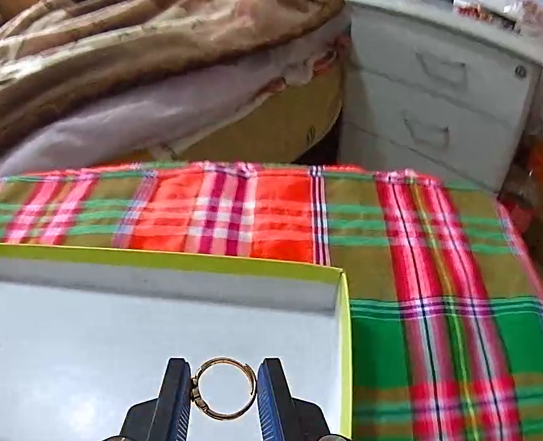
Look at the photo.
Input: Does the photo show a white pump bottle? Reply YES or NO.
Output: NO
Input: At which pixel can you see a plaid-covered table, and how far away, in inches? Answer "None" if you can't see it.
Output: 446,329, 8.2 inches
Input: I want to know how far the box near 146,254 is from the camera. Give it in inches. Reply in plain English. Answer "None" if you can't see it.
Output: Looks like 8.2 inches.
